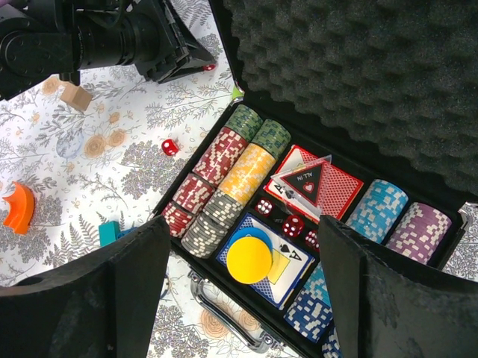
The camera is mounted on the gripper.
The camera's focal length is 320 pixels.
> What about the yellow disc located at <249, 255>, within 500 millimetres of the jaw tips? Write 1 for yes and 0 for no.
1
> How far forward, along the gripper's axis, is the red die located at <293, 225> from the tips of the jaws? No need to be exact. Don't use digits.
One hundred ten millimetres
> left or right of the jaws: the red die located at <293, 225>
Right
